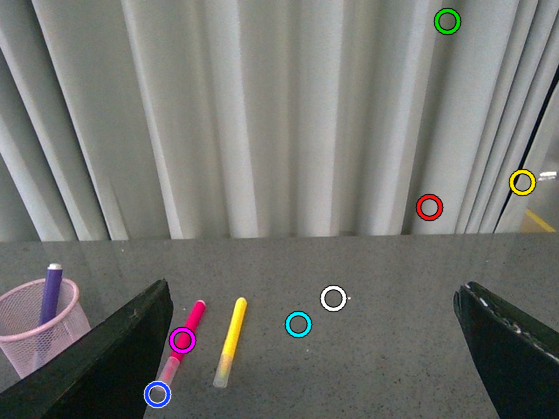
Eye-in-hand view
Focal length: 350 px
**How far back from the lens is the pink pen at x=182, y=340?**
43.3 centimeters

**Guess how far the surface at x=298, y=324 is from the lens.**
46.9 centimeters

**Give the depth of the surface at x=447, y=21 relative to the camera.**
50.4 centimeters

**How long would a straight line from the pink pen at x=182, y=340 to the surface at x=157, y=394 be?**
6.7 centimeters

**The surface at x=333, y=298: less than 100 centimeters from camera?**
yep

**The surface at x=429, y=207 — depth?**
64.9 centimeters

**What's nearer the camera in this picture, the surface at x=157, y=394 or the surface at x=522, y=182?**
the surface at x=157, y=394

